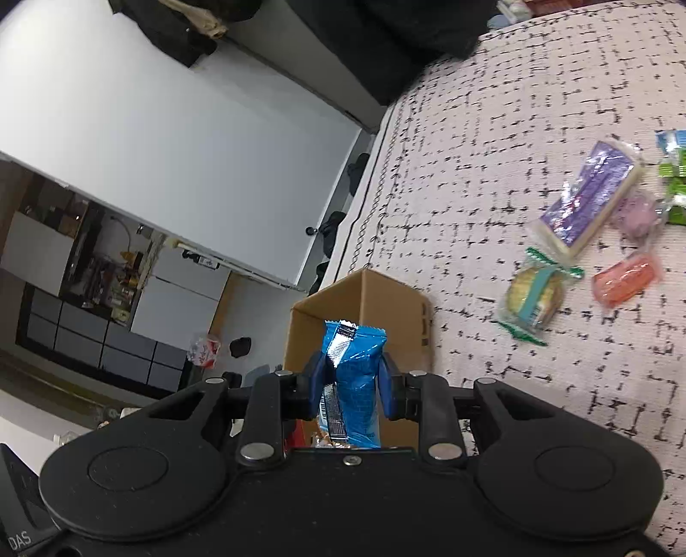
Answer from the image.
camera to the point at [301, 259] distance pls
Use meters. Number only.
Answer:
1.478
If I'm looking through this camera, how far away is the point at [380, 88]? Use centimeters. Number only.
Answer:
52.5
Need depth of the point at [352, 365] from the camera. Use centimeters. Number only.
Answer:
12.8
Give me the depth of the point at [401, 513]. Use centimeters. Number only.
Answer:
4.1
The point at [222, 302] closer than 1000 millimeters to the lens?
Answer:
no
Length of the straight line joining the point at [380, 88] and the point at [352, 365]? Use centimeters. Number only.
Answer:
56.5
